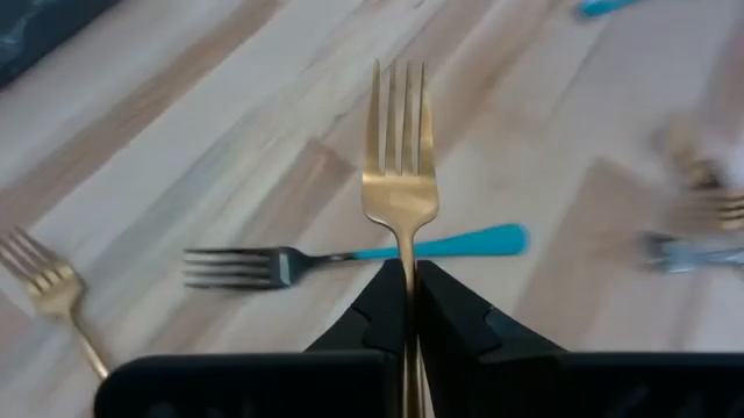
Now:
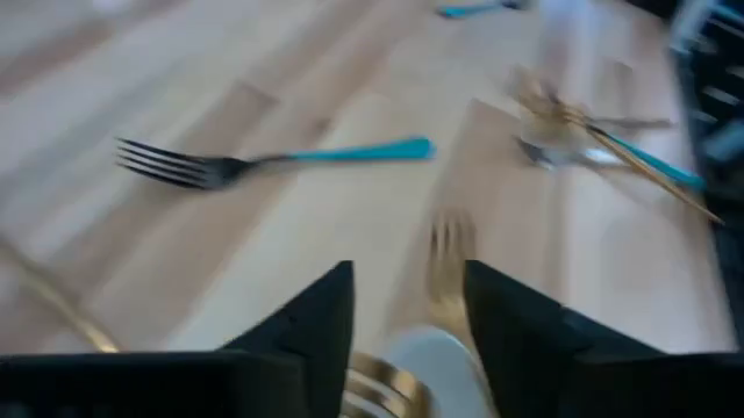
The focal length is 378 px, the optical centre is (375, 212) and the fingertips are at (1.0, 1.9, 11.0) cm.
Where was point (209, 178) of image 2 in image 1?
[269, 273]
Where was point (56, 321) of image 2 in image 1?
out of view
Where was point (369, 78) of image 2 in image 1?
[466, 125]
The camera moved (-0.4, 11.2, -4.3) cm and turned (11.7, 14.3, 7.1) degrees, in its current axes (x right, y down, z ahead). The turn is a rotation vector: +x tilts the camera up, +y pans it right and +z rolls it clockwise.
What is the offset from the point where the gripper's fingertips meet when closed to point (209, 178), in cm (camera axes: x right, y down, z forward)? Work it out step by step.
In image 1: (269, 273)
Lens distortion: small
Corrected for the turn = (269, 273) rotated by (-11.7, -14.3, -7.1) degrees = (162, 390)
Disparity in y = 390 - 178 = 212 px
Pixels from centre = 390 - 212 = 178 px
Depth = (focal length * move down - pixels from centre * move ahead) / disparity = (378 * 11.2 - 178 * (-4.3)) / 212 = (4233.6 - (-765.4)) / 212 = 4999 / 212 = 23.6 cm
Right of the camera = (x - centre x) * depth / focal length = (209 - 375) * 23.6 / 378 = -10.4 cm
Down from the camera = (y - centre y) * depth / focal length = (178 - 212) * 23.6 / 378 = -2.1 cm
Offset = (right, down, depth) - fingertips = (-10.4, -2.1, 23.6) - (1.0, 1.9, 11.0) = (-11.4, -4.0, 12.6) cm
Is that point where the fingertips would close? no
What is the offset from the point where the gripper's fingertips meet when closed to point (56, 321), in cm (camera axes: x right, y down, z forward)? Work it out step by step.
In image 1: out of view, so can't triangulate
Depth by eye ~ 17.0 cm
Right of the camera ~ -14.6 cm
Down from the camera ~ 5.0 cm
Offset = (right, down, depth) - fingertips = (-14.6, 5.0, 17.0) - (1.0, 1.9, 11.0) = (-15.6, 3.1, 6.0) cm
Is that point where the fingertips would close? no
